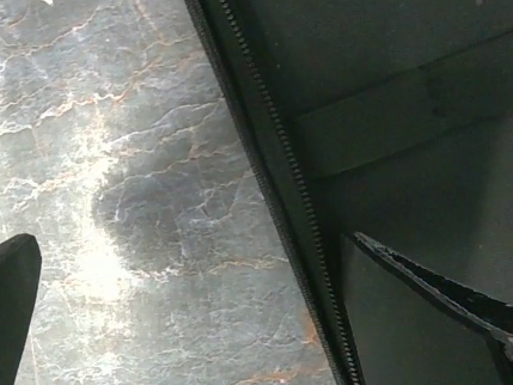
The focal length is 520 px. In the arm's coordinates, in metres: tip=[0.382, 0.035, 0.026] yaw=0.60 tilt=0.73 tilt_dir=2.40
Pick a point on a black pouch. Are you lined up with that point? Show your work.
Black pouch: at (453, 38)
Where the gripper would land if it went straight down: (200, 228)
Gap right in the image ≈ 0.071 m
Gap up in the image ≈ 0.057 m
Image right, in the arm's axes = (cos(yaw), sin(yaw)) = (cos(0.60), sin(0.60)) = (0.825, 0.565)
Image up, in the arm's axes = (-sin(yaw), cos(yaw)) = (-0.565, 0.825)
Move = gap right × image right + gap up × image up = 0.071 × (0.825, 0.565) + 0.057 × (-0.565, 0.825) = (0.026, 0.087) m
Goal = tip + move = (0.382, 0.035) + (0.026, 0.087) = (0.408, 0.122) m
Distance to move = √(0.026² + 0.087²) = 0.091 m
Lined up (within 0.02 m)? 0.091 ≥ 0.02, so no
